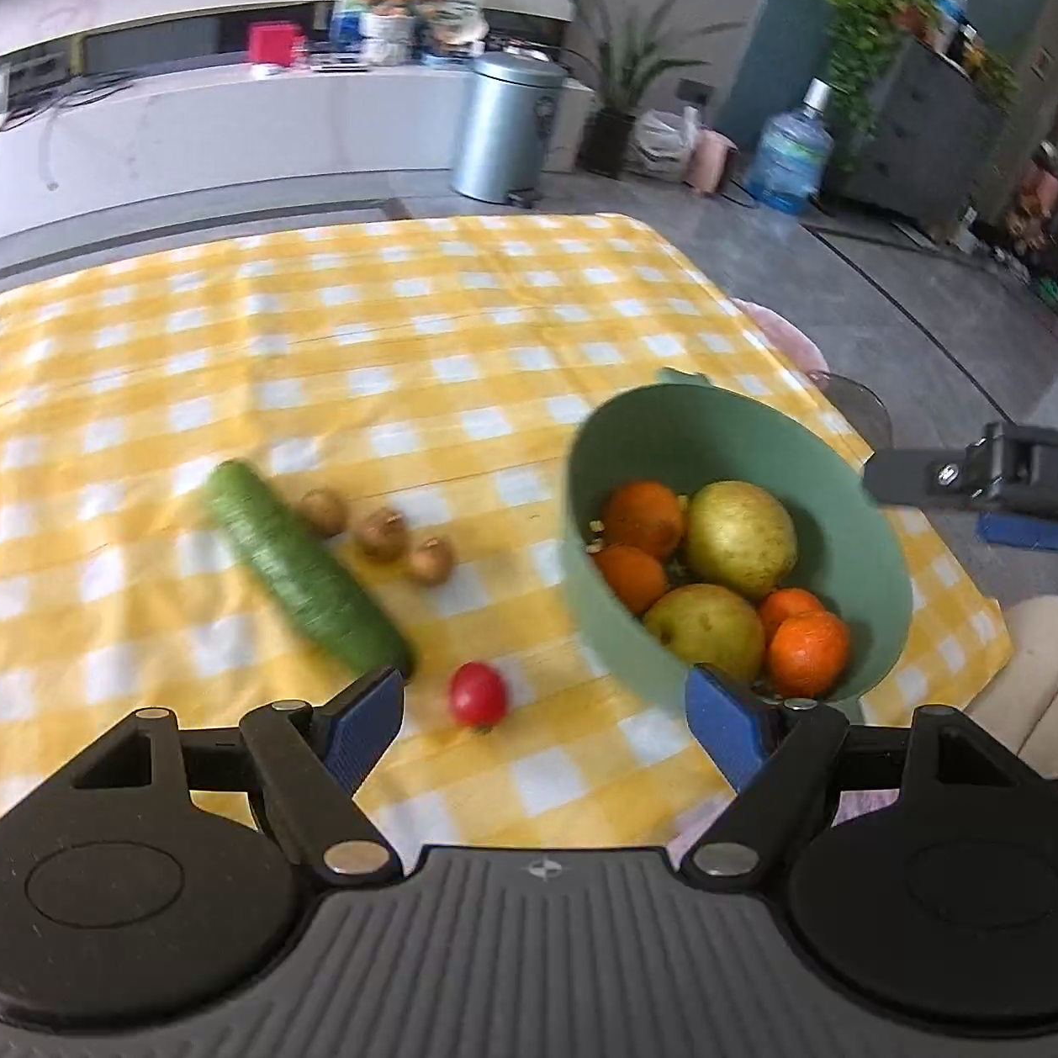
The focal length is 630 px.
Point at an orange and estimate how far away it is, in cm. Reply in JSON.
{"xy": [809, 649], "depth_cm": 27.4}
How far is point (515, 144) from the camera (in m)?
1.398
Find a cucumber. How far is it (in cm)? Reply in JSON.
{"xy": [314, 589], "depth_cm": 26.6}
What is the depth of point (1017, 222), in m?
3.166
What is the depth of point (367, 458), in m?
0.363
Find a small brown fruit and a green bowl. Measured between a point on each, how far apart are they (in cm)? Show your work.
Small brown fruit: pixel (383, 536), depth ≈ 31.0 cm
Green bowl: pixel (688, 433), depth ≈ 36.3 cm
Offset across the image ≈ 17.6 cm
Depth offset = 36.3 - 31.0 = 5.3 cm
Straight-line distance = sqrt(offset across the image^2 + depth offset^2) = sqrt(17.6^2 + 5.3^2) = 18.4 cm
